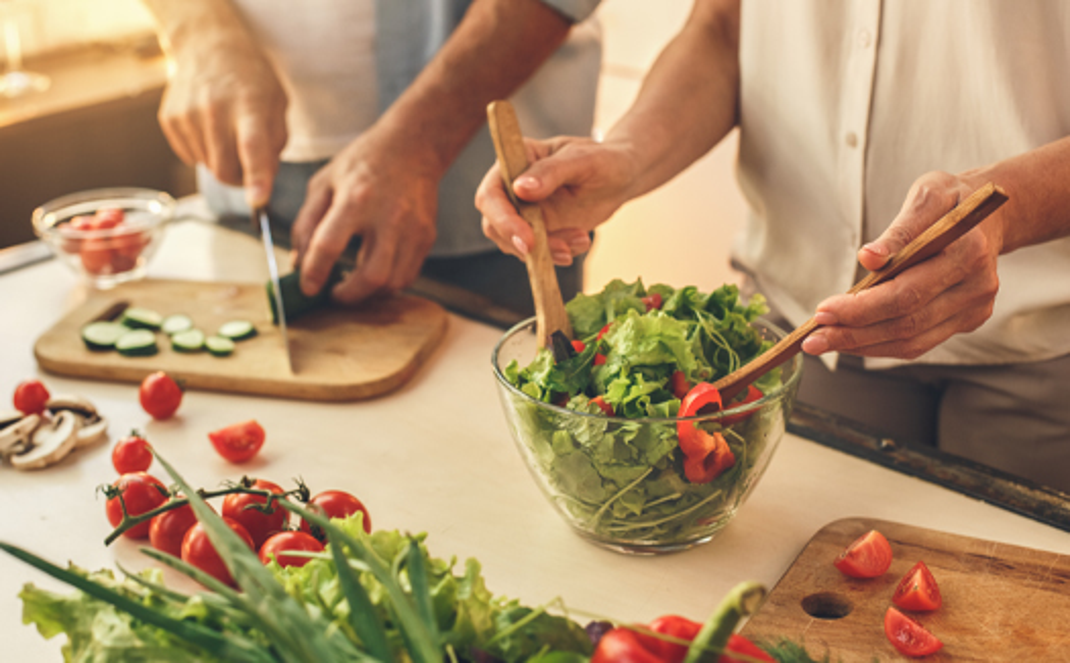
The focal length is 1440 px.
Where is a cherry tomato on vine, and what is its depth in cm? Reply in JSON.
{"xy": [335, 508], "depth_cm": 107.7}
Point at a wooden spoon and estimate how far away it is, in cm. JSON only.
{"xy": [873, 278], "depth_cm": 100.4}
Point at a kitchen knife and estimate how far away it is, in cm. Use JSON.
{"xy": [274, 282], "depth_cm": 140.6}
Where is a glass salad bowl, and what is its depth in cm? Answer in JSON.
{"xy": [643, 457], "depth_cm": 99.4}
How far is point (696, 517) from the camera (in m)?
1.043
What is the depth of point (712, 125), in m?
1.399
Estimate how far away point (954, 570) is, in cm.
103.1
